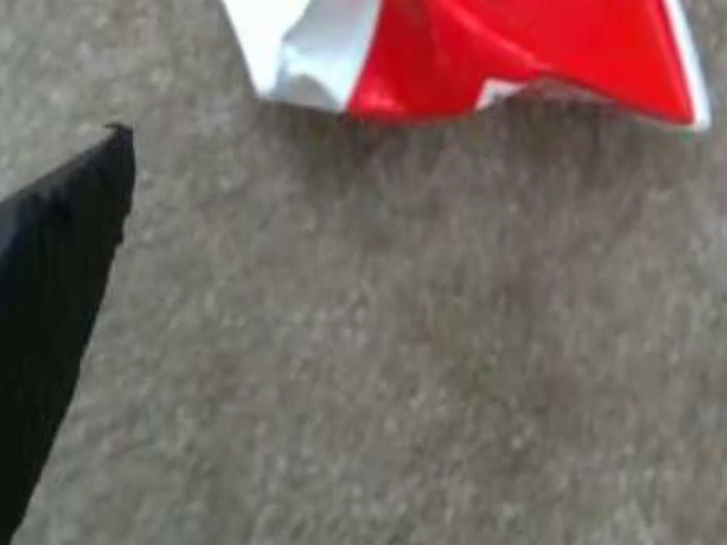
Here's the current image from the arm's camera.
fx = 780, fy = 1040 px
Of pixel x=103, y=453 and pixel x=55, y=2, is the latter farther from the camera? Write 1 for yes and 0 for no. 1
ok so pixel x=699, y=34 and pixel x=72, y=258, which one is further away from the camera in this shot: pixel x=699, y=34
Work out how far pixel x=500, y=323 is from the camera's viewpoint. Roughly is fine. 17 cm
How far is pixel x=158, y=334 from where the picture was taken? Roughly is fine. 16 cm
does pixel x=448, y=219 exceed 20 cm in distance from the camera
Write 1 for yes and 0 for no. 0
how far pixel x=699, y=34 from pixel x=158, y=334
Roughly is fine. 15 cm
